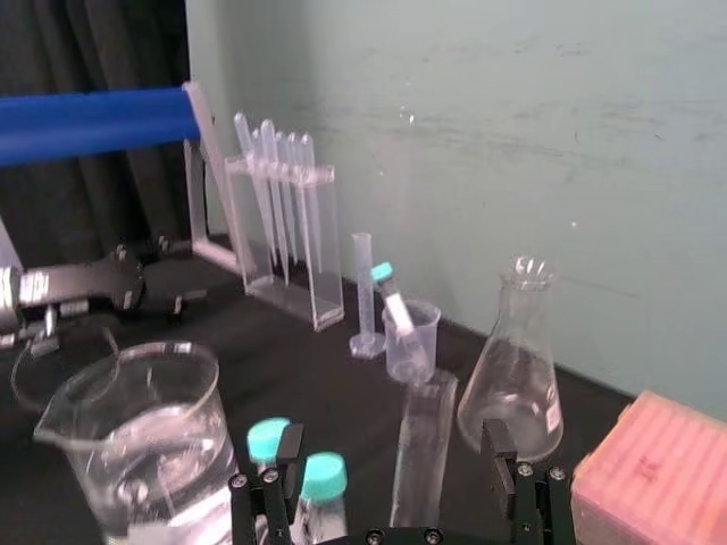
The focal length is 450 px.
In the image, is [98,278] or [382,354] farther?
[382,354]

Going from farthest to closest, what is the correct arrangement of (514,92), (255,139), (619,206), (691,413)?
(514,92) → (619,206) → (255,139) → (691,413)

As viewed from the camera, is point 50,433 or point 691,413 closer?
point 50,433

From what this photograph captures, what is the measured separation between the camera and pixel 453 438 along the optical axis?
0.38m

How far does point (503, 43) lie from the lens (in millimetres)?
654

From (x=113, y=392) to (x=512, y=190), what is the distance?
62.8cm

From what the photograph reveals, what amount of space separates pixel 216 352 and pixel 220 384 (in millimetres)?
61

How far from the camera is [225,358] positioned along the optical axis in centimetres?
49.8

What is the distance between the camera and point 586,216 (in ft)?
2.12

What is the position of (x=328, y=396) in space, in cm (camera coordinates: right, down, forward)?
(-3.8, 11.4, 43.5)

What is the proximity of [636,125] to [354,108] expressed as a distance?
21.00 inches

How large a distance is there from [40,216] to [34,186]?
0.07 m

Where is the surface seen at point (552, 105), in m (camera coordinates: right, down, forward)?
(0.263, -0.249, 0.632)

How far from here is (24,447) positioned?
15.30 inches

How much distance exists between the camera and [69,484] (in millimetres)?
352

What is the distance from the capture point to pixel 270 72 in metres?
1.08

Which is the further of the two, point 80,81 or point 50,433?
point 80,81

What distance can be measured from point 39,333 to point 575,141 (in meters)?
0.68

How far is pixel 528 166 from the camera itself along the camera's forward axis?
0.69 m

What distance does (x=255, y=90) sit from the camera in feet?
3.79

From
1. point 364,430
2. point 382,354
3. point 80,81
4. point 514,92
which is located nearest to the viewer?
point 364,430

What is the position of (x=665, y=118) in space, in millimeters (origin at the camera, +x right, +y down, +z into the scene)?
(363, -197, 541)

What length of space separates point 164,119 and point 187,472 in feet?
1.66
